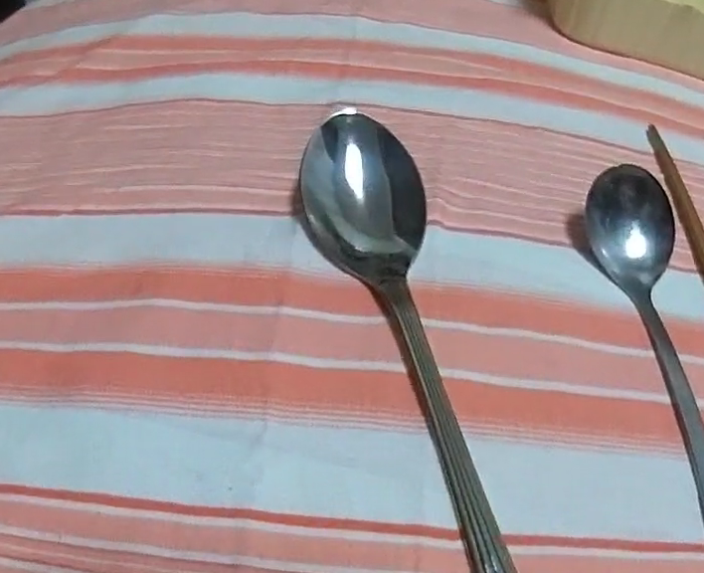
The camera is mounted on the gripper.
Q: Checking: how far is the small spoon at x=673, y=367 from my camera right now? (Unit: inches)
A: 6.5 inches
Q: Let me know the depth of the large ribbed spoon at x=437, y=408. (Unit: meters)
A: 0.151 meters
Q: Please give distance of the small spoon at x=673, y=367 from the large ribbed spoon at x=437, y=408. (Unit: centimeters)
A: 7.6 centimeters
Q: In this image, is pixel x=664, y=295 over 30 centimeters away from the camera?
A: no
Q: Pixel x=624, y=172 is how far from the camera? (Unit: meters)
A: 0.197 meters
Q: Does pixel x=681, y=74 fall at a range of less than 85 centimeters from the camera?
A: yes
